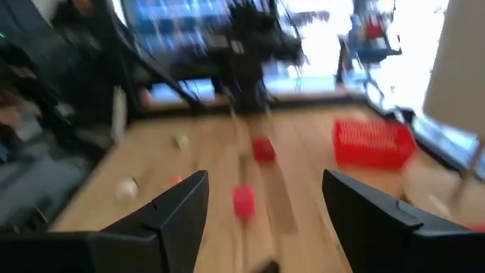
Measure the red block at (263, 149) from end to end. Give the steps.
Physical size ≈ 5.3 cm
Edges: (262, 138), (265, 161)
Size in pixels = √((265 − 262)² + (161 − 138)²) = 23 px
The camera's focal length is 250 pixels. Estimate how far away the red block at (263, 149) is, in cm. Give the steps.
Depth = focal length × physical size ÷ size in pixels = 250 × 5.3 ÷ 23 = 57.6 cm
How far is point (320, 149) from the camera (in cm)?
56.1
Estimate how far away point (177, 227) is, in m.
0.069
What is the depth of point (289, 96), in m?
0.803
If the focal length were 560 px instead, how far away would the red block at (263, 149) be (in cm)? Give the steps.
Depth = focal length × physical size ÷ size in pixels = 560 × 5.3 ÷ 23 = 129.0 cm
